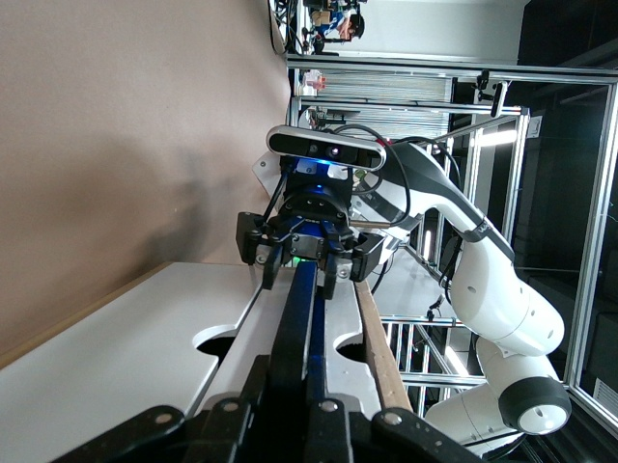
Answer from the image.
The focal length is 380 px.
how far between the spot at (93, 107) and the spot at (181, 99)
I need it in centimetres. A rough figure will do. Reply in plain English.
Roughly 17 centimetres in a straight line.
How far away does the spot at (294, 229) sit from the point where this was shot? I need it in centimetres. A rough figure will do. Reply in plain English.
I'd estimate 33 centimetres.
Tell me if the spot at (135, 75) is farther away than the spot at (205, 124). True or false?
False.
Please verify whether the lens is less than 13 centimetres from the spot at (93, 107). True or false?
False.
Q: distance between the spot at (205, 124) and the spot at (70, 423)? I need it in centimetres. A rough figure will do. Reply in plain English.
Straight line: 42 centimetres.
What's the camera's distance to the spot at (70, 423)? I need it in centimetres. A rough figure will do. Reply in plain English.
About 15 centimetres.
Distance of the spot at (277, 19) relative to the spot at (294, 229)? I need it in centimetres. A rough figure will do. Reply in plain English.
I get 97 centimetres.
Figure out whether the spot at (277, 19) or the spot at (181, 99) is nearer the camera. Reply in plain English.
The spot at (181, 99) is nearer the lens.
